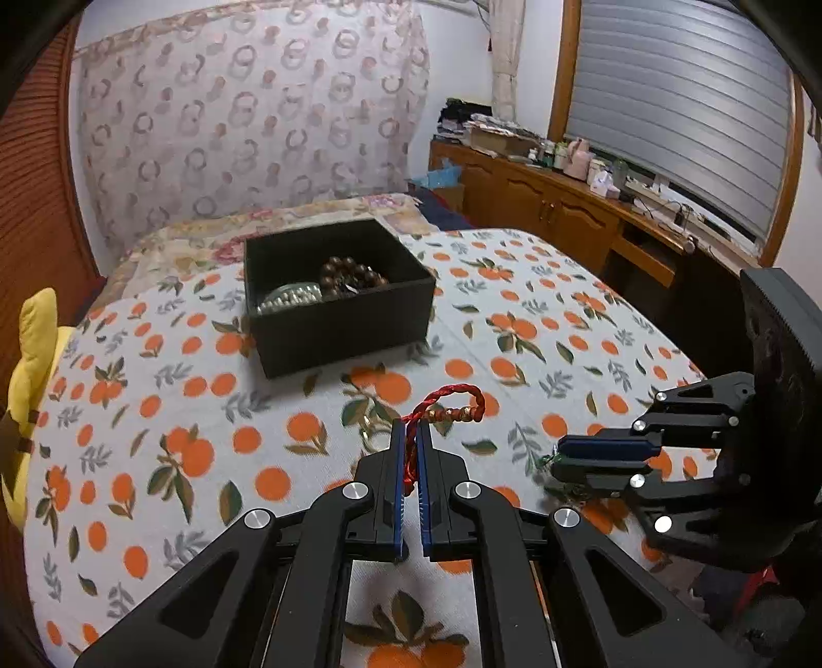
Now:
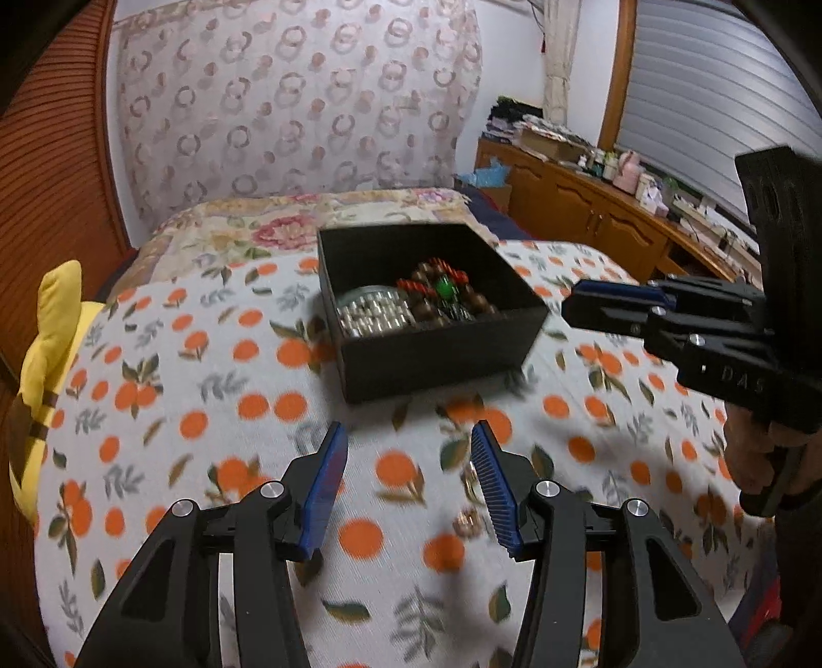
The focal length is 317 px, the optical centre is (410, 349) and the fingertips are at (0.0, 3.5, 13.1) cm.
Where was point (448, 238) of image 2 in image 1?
[357, 233]
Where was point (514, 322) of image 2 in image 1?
[401, 292]
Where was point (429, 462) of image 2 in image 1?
[332, 420]
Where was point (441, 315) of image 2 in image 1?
[342, 295]
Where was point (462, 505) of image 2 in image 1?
[359, 453]
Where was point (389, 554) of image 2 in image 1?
[294, 495]
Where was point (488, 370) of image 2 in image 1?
[392, 342]
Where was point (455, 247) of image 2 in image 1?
[364, 240]
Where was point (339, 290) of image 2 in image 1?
[266, 288]
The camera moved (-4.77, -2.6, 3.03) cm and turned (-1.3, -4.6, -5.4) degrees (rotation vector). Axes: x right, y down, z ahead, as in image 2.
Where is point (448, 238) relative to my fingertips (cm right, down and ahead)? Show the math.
Match in image 1: (357, 233)
Lens distortion: too large to triangulate
Depth: about 26.3 cm
Right of the camera: about 3.3 cm
Down from the camera: about -9.7 cm
Offset = (right, down, depth) - fingertips = (3.3, -9.7, 26.3) - (0.0, 3.5, 13.1) = (3.3, -13.2, 13.2) cm
Between the fingers? no
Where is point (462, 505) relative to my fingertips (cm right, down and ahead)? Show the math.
Match in image 1: (359, 453)
Lens distortion: too large to triangulate
Depth: about 14.9 cm
Right of the camera: about 2.7 cm
Down from the camera: about 8.1 cm
Offset = (right, down, depth) - fingertips = (2.7, 8.1, 14.9) - (0.0, 3.5, 13.1) = (2.7, 4.6, 1.8) cm
Between the fingers? no
